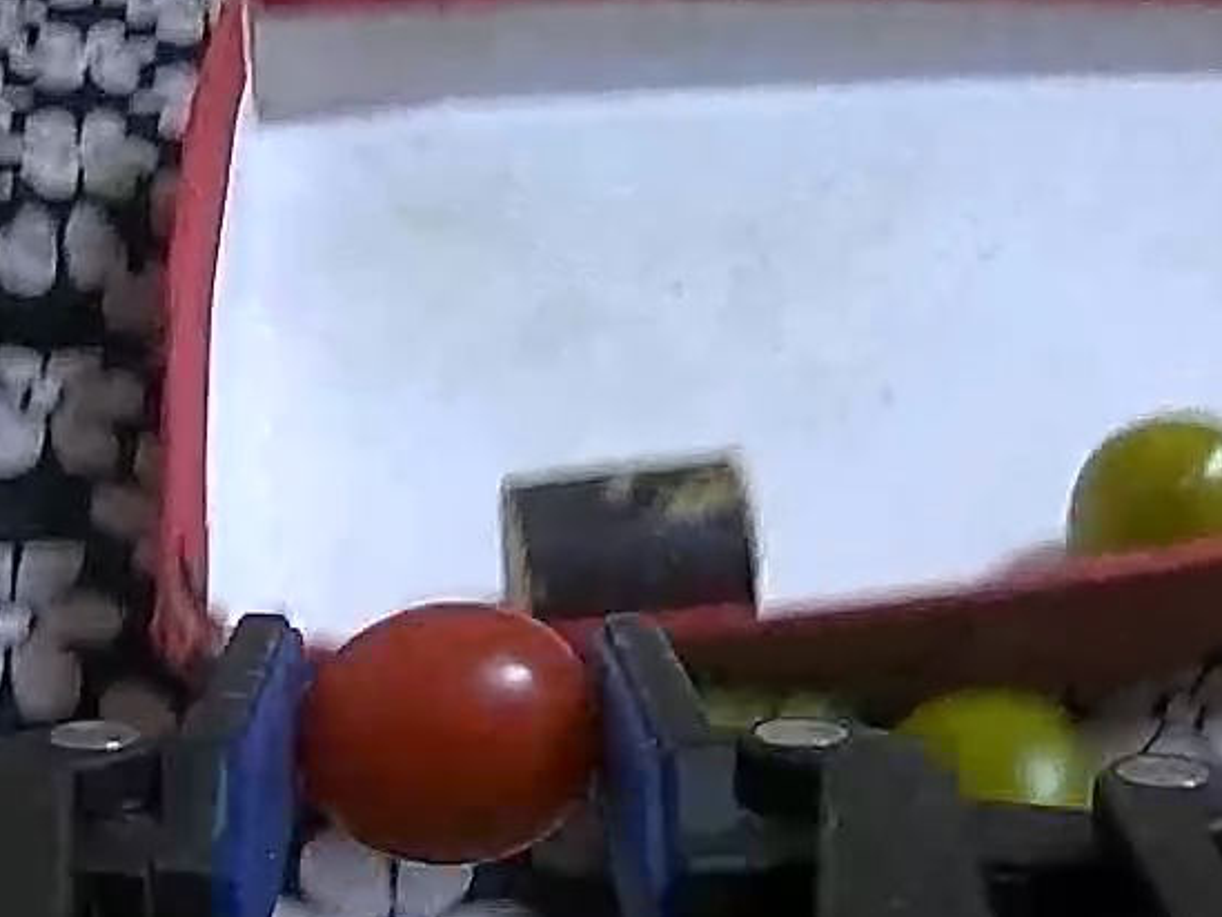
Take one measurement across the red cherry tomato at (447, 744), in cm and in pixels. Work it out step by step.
Real span ≈ 2.2 cm
Edges: (447, 606), (447, 862)
Span in pixels = 862 - 606 = 256 px
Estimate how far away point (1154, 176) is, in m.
0.360
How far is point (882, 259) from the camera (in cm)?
33.5
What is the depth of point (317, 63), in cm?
37.0
